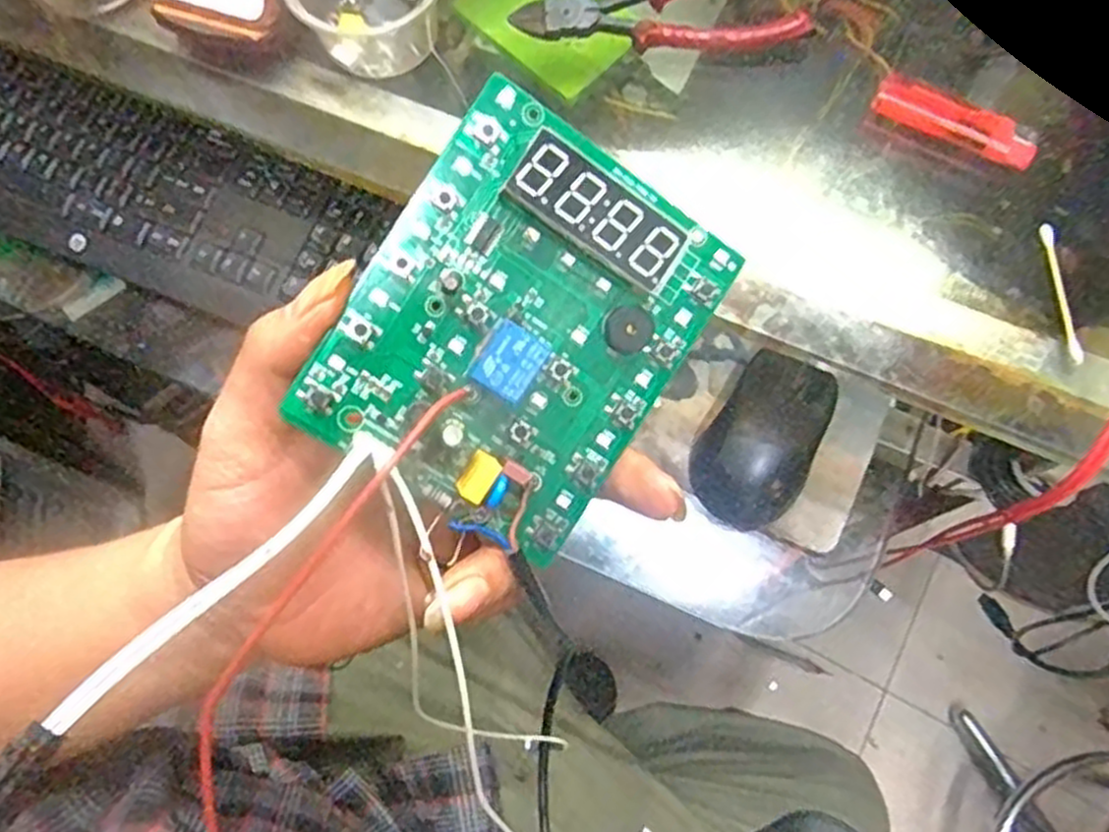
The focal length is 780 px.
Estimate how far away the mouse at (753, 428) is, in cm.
44.8
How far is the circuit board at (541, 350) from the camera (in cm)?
22.1
